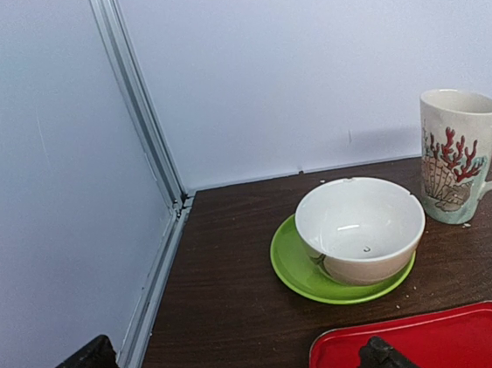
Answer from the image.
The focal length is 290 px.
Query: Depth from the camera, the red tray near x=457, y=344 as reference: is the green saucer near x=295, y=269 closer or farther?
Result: farther
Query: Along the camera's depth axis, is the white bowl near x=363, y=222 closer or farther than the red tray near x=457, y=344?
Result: farther
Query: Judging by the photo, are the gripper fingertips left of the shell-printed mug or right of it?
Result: left
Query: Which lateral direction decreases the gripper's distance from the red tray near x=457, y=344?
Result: right
